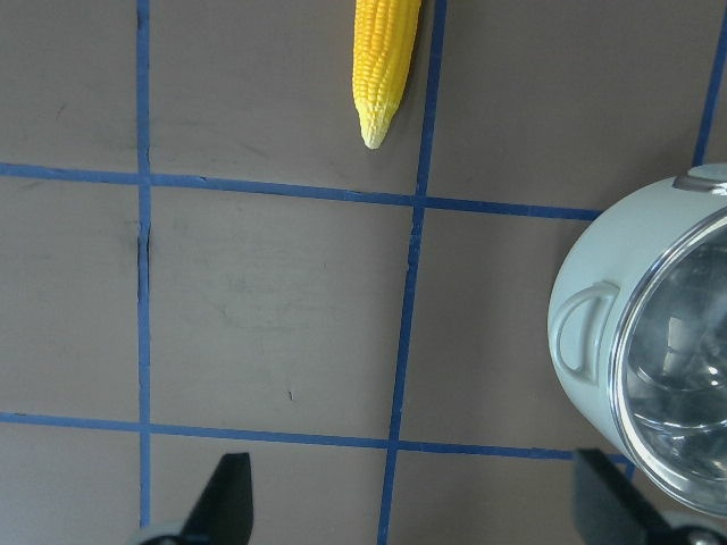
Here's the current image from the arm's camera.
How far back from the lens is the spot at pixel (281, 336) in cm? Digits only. 48.7
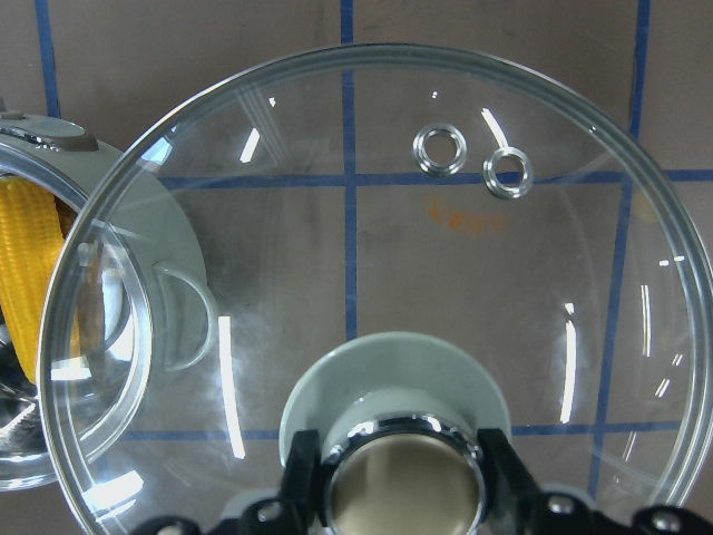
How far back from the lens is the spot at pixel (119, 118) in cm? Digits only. 42.2
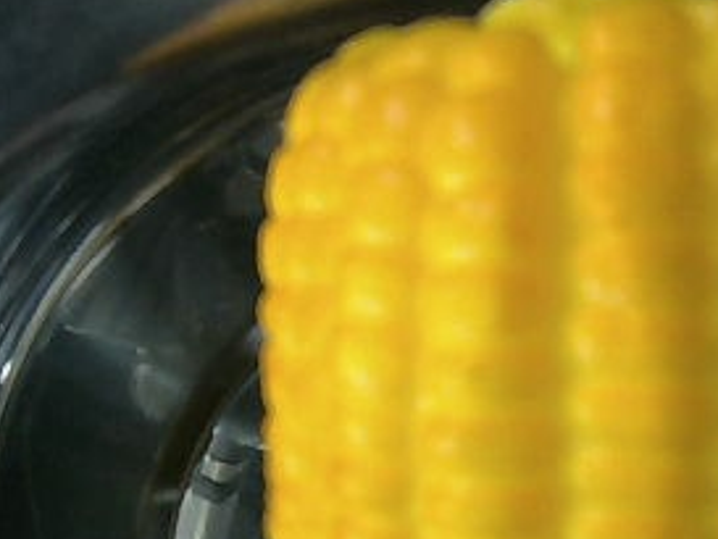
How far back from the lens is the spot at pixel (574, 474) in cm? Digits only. 8.7
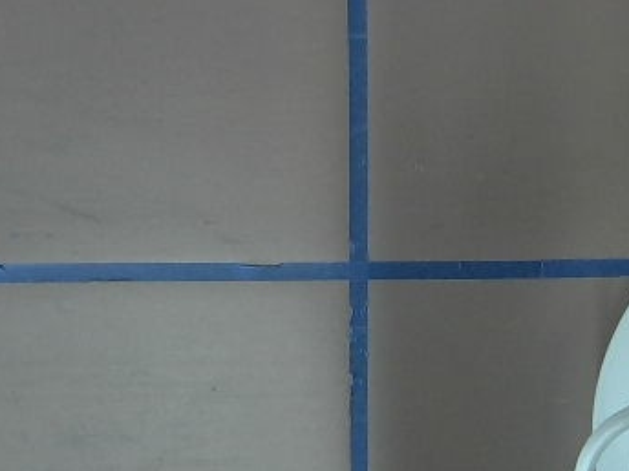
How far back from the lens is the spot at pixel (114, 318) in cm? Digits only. 45.7
